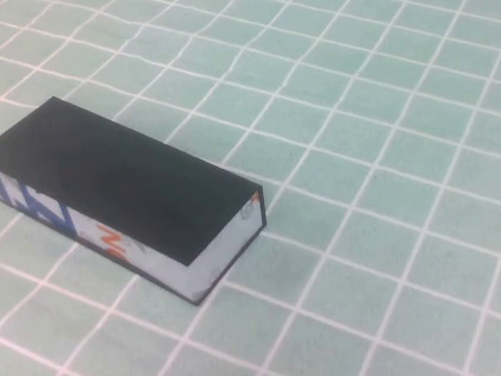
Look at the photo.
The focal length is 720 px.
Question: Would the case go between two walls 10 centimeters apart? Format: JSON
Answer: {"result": true}

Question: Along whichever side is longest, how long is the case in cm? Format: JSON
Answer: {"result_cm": 16.8}

